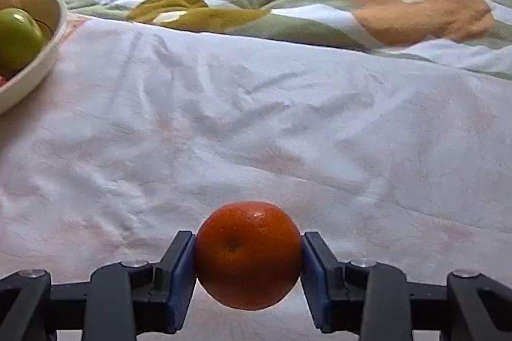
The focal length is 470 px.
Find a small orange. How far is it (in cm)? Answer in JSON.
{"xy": [249, 255], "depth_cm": 12.4}
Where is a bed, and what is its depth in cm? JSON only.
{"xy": [302, 121], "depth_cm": 31.1}
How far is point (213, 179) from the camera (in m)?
0.283
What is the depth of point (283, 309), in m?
0.223
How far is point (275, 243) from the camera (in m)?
0.126
